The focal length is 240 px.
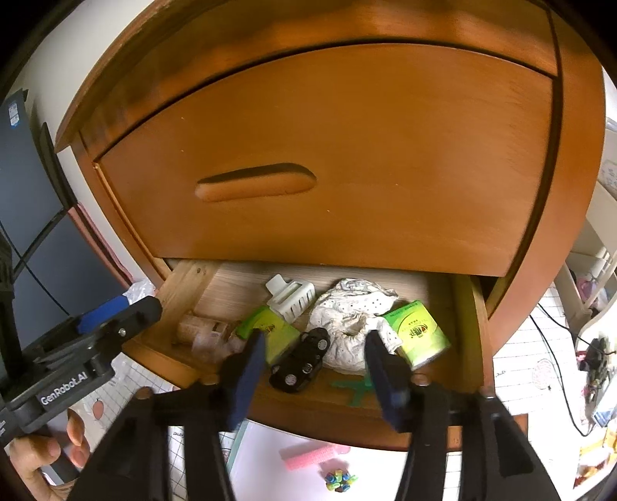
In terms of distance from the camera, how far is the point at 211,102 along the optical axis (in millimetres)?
104

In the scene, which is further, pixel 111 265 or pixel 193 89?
pixel 111 265

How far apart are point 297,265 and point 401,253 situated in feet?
0.642

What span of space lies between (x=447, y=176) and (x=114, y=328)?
20.8cm

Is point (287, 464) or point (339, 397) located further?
point (287, 464)

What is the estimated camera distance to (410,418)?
0.066m

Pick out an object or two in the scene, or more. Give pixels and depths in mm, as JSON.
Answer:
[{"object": "white clip", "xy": [289, 297], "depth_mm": 263}, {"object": "black toy car", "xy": [301, 360], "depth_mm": 211}, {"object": "pink roller", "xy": [312, 457], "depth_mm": 272}, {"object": "drawer", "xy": [328, 420], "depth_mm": 108}, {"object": "crumpled white cloth", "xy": [351, 328], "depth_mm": 228}]

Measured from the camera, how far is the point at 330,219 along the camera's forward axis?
0.498 ft

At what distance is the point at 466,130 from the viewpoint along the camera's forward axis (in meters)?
0.083

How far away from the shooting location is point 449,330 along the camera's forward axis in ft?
0.727

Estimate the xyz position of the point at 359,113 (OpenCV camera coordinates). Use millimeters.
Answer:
(23, -79, 96)

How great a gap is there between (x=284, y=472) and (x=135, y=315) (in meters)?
0.340

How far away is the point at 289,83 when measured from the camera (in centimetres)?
9.1

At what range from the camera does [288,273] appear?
1.074 feet

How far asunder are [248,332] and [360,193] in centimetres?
18.7

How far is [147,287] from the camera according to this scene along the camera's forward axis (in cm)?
60.7

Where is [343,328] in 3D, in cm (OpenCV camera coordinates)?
(3.1, 5.6, 23.2)

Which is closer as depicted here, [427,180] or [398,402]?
[398,402]
